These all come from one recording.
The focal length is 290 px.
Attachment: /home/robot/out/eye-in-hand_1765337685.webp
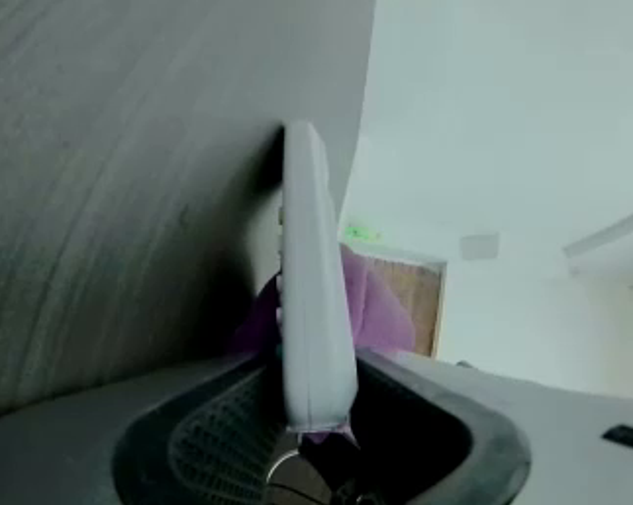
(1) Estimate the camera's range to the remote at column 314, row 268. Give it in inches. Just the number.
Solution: 4.0
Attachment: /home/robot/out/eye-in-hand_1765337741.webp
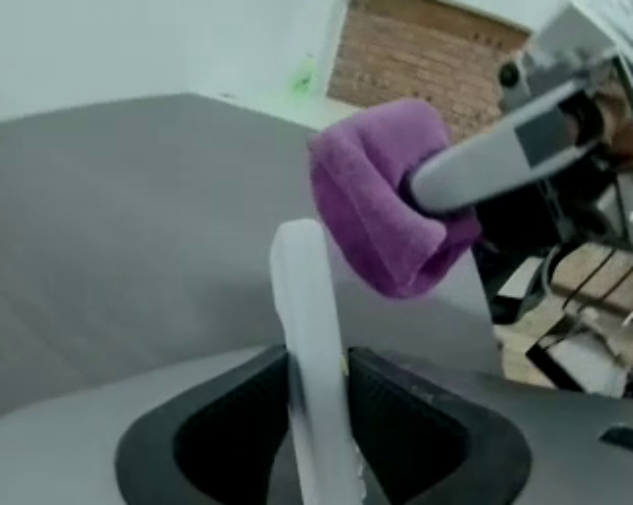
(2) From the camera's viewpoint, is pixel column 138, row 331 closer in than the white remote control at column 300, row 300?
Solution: no
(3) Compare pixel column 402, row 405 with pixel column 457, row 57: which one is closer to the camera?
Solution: pixel column 402, row 405
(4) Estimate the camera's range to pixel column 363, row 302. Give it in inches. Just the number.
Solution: 9.9
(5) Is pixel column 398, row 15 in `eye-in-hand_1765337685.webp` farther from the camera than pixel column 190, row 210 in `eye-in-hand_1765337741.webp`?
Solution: yes
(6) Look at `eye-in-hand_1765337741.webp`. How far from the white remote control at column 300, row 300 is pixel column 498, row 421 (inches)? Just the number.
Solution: 2.8
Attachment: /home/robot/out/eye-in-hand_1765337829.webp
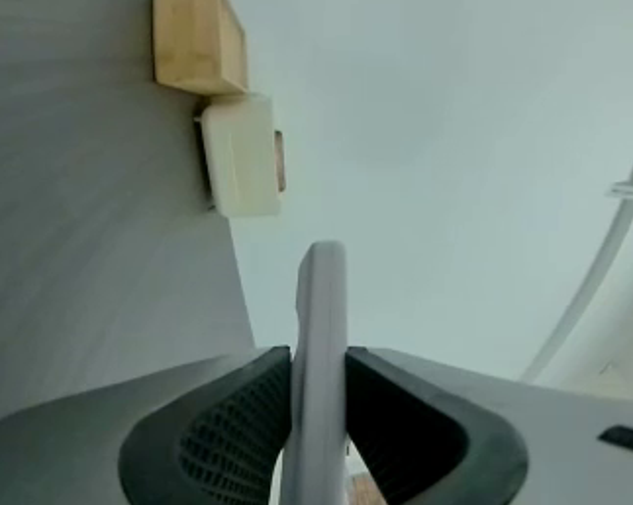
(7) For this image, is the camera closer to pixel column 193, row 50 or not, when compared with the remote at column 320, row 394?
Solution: no
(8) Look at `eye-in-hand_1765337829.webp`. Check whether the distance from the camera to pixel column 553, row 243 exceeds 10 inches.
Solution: yes
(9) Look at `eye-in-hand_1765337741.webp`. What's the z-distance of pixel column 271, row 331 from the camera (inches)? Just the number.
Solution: 8.0
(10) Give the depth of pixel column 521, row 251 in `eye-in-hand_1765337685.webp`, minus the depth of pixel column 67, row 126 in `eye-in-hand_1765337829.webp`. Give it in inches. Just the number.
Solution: 55.5
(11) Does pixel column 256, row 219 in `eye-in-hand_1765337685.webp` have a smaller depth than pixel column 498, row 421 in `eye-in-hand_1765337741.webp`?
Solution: no
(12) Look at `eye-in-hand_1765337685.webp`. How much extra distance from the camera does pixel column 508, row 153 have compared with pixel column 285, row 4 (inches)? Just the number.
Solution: 30.2
